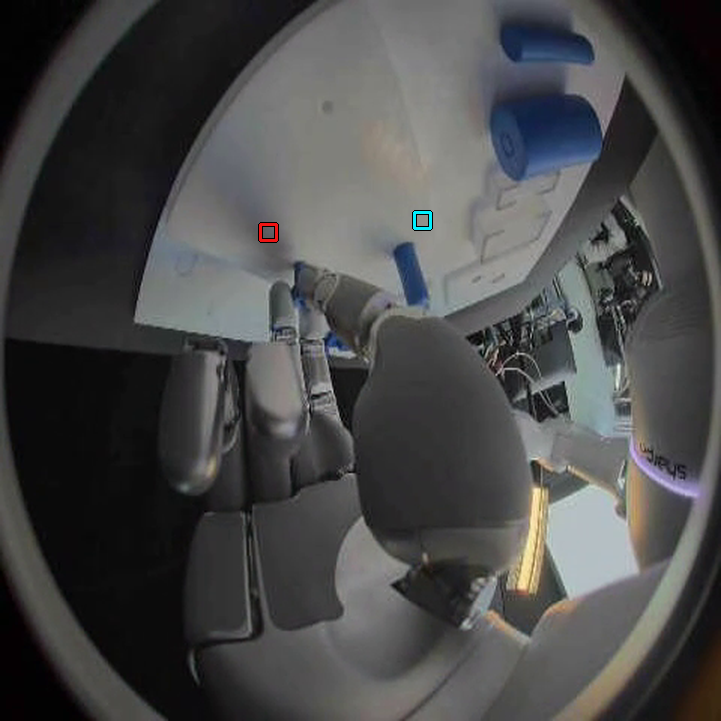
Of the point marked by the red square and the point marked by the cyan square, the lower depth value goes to the point marked by the red square.
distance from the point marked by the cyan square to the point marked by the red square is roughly 10.5 cm
